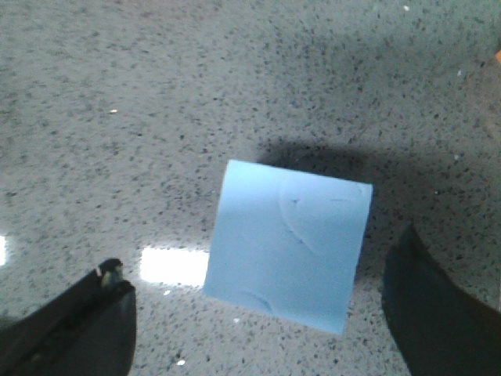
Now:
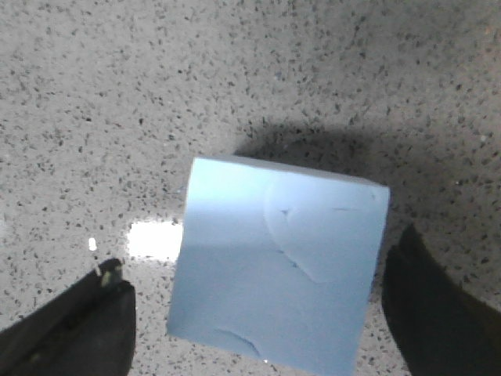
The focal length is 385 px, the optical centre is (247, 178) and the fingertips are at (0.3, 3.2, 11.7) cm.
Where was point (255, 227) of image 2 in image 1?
[272, 213]
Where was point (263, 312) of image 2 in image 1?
[276, 278]
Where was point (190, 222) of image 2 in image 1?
[224, 208]
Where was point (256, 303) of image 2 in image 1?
[271, 271]
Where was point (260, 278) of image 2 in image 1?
[274, 251]
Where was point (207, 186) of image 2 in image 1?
[237, 180]
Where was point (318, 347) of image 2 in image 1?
[317, 306]
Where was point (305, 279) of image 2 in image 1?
[308, 252]
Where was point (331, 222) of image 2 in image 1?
[329, 209]
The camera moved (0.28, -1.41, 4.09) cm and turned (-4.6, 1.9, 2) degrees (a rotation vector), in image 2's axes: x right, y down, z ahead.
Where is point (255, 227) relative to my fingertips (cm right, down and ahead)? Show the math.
Match in image 1: (272, 213)
Lens distortion: small
Corrected for the turn = (272, 213) rotated by (4.6, -1.9, -2) degrees = (260, 181)
Shift in y = 181 - 227 = -46 px
Pixels from centre = 181 - 178 = 3 px
Depth = (focal length * move down - pixels from centre * move ahead) / shift = (385 * (-1.41) - 3 * 4.09) / (-46) = (-542.85 - 12.27) / (-46) = -555.12 / (-46) = 12.1 cm
Right of the camera = (x - centre x) * depth / focal length = (255 - 247) * 12.1 / 385 = 0.3 cm
Down from the camera = (y - centre y) * depth / focal length = (227 - 178) * 12.1 / 385 = 1.5 cm
From the fingertips = (right, down, depth) - fingertips = (0.3, 1.5, 12.1) - (0.3, 3.2, 11.7) = (0.0, -1.7, 0.4) cm
Between the fingers? maybe
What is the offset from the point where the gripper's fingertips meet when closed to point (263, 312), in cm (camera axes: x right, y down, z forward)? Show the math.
Match in image 1: (276, 278)
Lens distortion: small
Corrected for the turn = (276, 278) rotated by (4.6, -1.9, -2) degrees = (266, 245)
Shift in y = 245 - 312 = -67 px
Pixels from centre = 245 - 178 = 67 px
Depth = (focal length * move down - pixels from centre * move ahead) / shift = (385 * (-1.41) - 67 * 4.09) / (-67) = (-542.85 - 274.03) / (-67) = -816.88 / (-67) = 12.2 cm
Right of the camera = (x - centre x) * depth / focal length = (263 - 247) * 12.2 / 385 = 0.5 cm
Down from the camera = (y - centre y) * depth / focal length = (312 - 178) * 12.2 / 385 = 4.2 cm
From the fingertips = (right, down, depth) - fingertips = (0.5, 4.2, 12.2) - (0.3, 3.2, 11.7) = (0.2, 1.0, 0.5) cm
Between the fingers? maybe
